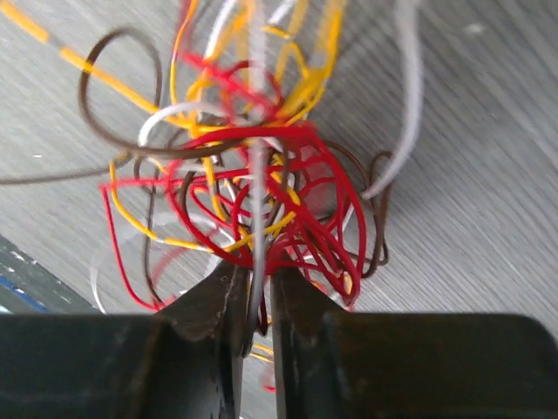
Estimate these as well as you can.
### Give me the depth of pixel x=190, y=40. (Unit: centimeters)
13.3 centimeters

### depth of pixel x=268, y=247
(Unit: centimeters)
12.4 centimeters

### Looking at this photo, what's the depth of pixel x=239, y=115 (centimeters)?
13.4 centimeters

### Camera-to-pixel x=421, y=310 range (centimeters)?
18.4 centimeters

